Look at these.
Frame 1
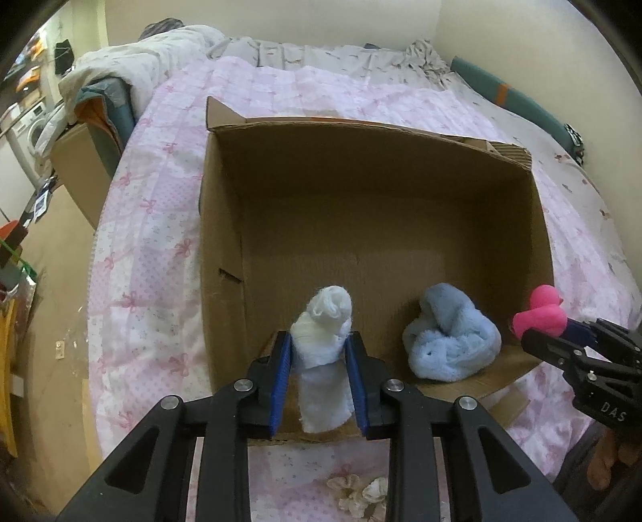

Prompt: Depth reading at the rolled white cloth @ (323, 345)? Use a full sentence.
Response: Relative to the camera, the rolled white cloth @ (323, 345) sits at a depth of 10.9 centimetres.

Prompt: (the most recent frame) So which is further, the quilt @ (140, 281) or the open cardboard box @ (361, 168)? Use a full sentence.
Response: Of the quilt @ (140, 281) and the open cardboard box @ (361, 168), the one farther from the camera is the quilt.

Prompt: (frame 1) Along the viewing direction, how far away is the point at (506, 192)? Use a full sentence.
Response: From the lens, the point at (506, 192) is about 19.8 centimetres away.

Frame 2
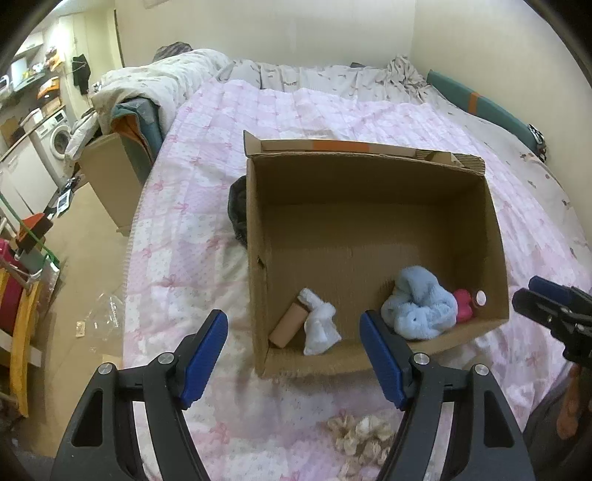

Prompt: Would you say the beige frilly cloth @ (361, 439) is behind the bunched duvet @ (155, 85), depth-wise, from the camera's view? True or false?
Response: false

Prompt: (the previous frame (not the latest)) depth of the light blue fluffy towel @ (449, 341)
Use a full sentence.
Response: The camera sees the light blue fluffy towel @ (449, 341) at a depth of 16.9 centimetres.

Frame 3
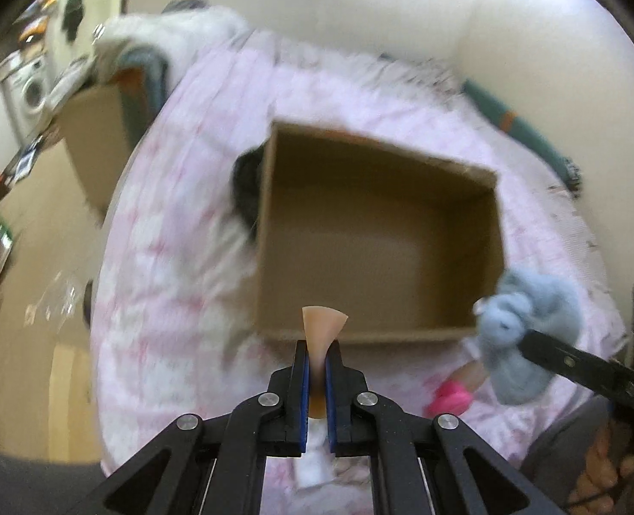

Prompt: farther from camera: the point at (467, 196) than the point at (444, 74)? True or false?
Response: false

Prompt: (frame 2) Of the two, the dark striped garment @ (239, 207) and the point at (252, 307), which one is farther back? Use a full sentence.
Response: Of the dark striped garment @ (239, 207) and the point at (252, 307), the one farther from the camera is the dark striped garment @ (239, 207).

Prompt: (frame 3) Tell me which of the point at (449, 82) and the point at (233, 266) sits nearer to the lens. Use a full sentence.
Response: Of the point at (449, 82) and the point at (233, 266), the one in front from the camera's view is the point at (233, 266).

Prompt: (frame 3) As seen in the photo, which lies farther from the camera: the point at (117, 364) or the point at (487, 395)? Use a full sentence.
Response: Looking at the point at (117, 364) and the point at (487, 395), the one further back is the point at (487, 395).

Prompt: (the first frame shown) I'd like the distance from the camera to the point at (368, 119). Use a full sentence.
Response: The camera depth at the point at (368, 119) is 42.9 centimetres.

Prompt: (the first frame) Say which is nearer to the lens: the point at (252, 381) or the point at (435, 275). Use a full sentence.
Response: Of the two, the point at (252, 381) and the point at (435, 275), the one nearest the camera is the point at (252, 381).

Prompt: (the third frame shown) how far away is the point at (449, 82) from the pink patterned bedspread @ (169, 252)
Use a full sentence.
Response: A string stretched from the pink patterned bedspread @ (169, 252) to the point at (449, 82) would measure 172.4 centimetres.

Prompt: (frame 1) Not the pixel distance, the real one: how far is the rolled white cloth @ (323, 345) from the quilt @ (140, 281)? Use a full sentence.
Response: Measured in 3D, the distance from the rolled white cloth @ (323, 345) to the quilt @ (140, 281) is 22.2 centimetres.

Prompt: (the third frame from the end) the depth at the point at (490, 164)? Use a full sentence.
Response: Relative to the camera, the point at (490, 164) sits at a depth of 16.1 centimetres.

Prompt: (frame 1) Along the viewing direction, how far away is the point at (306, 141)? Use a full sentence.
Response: Looking through the camera, the point at (306, 141) is about 14.2 centimetres away.

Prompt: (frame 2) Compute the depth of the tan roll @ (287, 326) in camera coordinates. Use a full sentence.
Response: The distance between the lens and the tan roll @ (287, 326) is 23.9 centimetres.

